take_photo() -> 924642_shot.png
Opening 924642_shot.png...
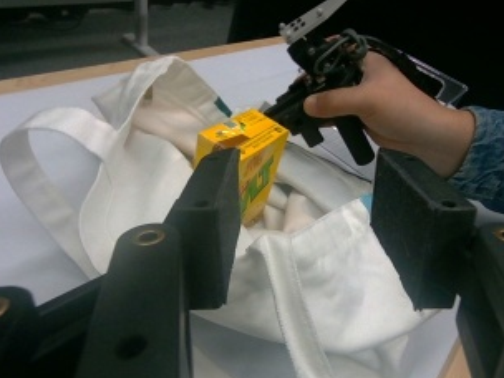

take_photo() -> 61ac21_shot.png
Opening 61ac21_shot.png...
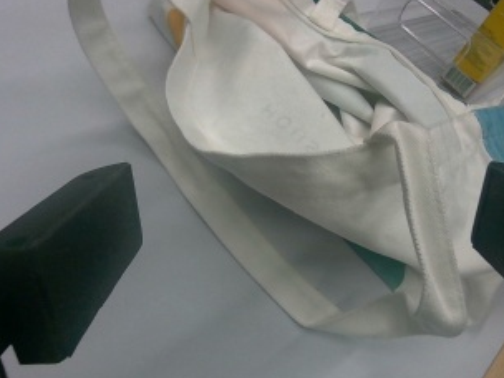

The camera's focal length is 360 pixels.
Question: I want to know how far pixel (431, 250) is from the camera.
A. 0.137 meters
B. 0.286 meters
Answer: A

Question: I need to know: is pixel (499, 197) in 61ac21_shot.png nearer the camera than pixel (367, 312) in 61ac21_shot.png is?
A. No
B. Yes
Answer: B

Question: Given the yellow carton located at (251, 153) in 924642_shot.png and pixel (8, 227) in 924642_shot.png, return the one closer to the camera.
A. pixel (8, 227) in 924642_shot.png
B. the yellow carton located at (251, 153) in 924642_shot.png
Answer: B

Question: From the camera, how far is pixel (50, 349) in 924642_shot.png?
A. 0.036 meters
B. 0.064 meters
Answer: B

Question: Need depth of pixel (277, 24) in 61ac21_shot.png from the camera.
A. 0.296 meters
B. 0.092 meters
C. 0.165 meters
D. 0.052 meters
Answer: A

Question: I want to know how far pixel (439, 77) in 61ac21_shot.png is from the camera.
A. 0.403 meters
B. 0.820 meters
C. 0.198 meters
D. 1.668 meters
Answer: A

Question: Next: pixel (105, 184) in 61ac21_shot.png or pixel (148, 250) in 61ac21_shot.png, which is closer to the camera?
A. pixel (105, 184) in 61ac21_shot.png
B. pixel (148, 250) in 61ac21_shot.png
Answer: A

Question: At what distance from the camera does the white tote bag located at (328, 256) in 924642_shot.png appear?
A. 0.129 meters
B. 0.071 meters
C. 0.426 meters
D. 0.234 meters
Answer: D

